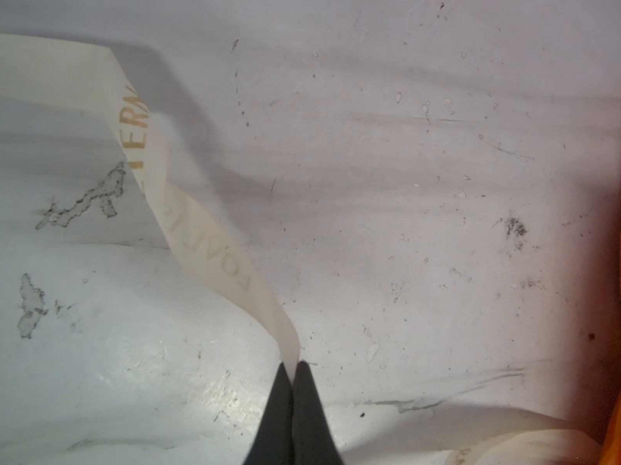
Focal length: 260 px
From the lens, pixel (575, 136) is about 8 inches away.
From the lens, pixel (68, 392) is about 5 inches away.
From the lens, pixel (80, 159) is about 5 inches away.
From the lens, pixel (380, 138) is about 6 inches away.
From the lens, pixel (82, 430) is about 5 inches away.
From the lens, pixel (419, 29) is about 6 inches away.
